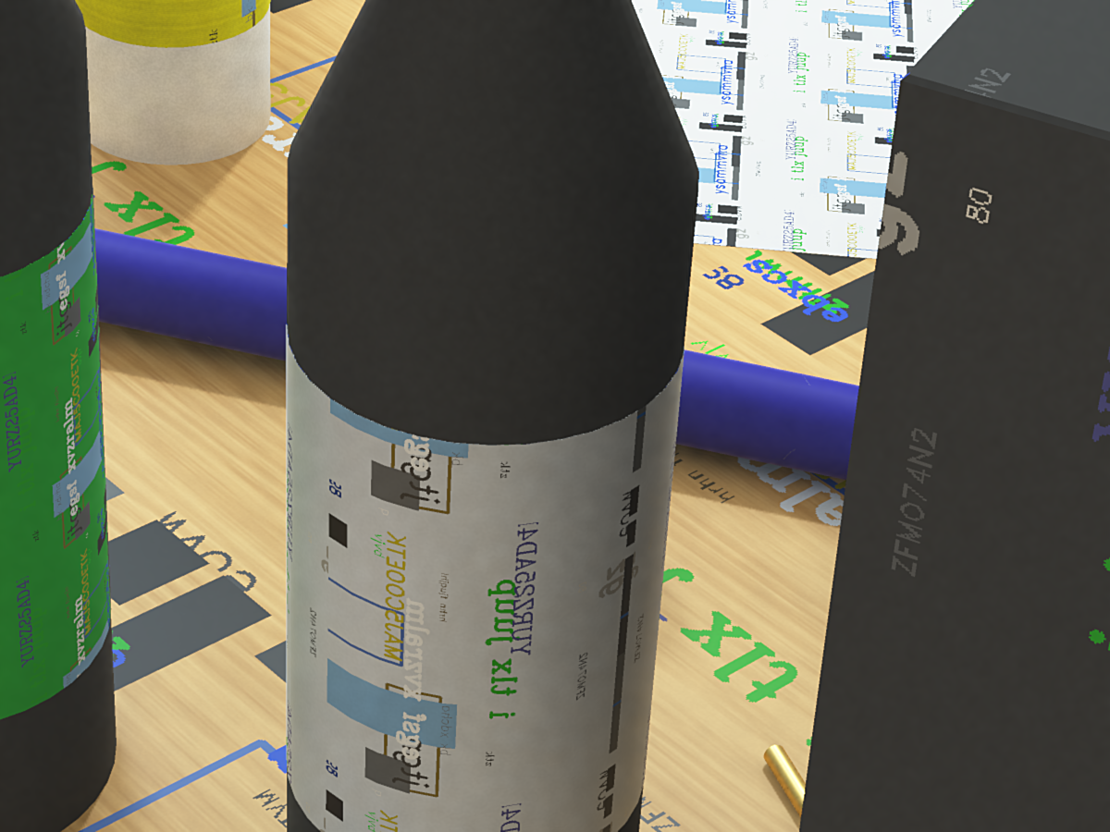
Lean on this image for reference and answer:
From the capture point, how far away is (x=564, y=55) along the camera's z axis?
0.520 m

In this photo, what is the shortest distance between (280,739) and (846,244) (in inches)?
10.74

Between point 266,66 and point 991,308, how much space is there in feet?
1.759

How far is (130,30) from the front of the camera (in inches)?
34.80

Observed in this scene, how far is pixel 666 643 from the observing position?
0.738 meters

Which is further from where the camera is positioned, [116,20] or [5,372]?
[116,20]

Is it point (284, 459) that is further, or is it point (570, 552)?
point (284, 459)

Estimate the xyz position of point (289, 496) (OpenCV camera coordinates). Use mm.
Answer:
(-52, 16, 589)

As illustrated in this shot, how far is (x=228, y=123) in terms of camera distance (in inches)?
35.79

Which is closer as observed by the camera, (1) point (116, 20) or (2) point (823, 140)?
(1) point (116, 20)

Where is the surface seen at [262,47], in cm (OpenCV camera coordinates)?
(-8.8, -11.1, 90.9)

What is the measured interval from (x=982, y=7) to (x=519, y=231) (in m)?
0.129

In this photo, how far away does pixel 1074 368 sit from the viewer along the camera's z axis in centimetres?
40.9

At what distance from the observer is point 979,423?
0.421 meters

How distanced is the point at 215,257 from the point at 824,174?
8.09 inches

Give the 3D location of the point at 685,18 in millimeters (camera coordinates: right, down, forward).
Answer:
(43, -132, 1002)

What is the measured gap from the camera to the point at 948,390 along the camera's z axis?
0.421 metres

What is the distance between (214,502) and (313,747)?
6.89 inches

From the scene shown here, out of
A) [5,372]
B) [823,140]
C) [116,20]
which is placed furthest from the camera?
[823,140]

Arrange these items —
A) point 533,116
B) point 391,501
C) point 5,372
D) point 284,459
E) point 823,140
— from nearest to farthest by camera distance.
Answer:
point 533,116 → point 391,501 → point 5,372 → point 284,459 → point 823,140

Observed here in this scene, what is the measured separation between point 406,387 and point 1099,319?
0.171 meters

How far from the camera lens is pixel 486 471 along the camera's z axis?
54.9 centimetres

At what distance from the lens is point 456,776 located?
593 millimetres
